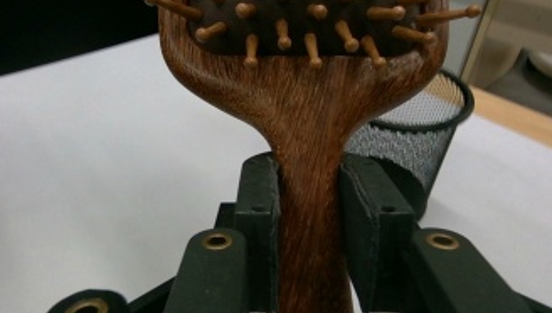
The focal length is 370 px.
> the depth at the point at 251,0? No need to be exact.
8 cm
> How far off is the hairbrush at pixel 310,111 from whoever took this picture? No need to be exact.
8 cm
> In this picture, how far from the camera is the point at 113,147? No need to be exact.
34 cm
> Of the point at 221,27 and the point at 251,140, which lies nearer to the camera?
the point at 221,27
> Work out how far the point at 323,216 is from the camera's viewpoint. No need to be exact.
8 cm
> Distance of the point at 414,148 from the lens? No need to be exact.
22 cm
